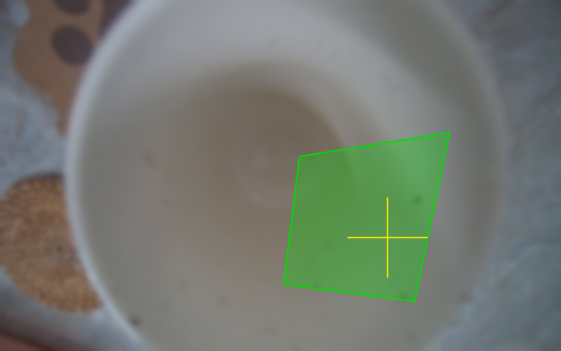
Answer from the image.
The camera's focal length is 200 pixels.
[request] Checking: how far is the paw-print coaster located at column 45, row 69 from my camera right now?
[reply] 0.125 meters
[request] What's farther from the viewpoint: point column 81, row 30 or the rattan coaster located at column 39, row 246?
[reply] the rattan coaster located at column 39, row 246
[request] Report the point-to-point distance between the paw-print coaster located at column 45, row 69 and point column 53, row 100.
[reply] 0.017 meters
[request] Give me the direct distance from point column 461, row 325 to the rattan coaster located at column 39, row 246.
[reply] 0.357 meters
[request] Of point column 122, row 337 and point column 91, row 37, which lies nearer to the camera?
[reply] point column 91, row 37
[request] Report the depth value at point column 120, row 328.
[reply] 0.176 meters
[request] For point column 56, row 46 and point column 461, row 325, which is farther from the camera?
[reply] point column 461, row 325
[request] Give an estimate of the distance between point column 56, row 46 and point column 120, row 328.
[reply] 0.207 meters
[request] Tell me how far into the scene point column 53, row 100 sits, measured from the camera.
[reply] 0.129 meters
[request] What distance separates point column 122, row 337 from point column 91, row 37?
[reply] 0.222 meters
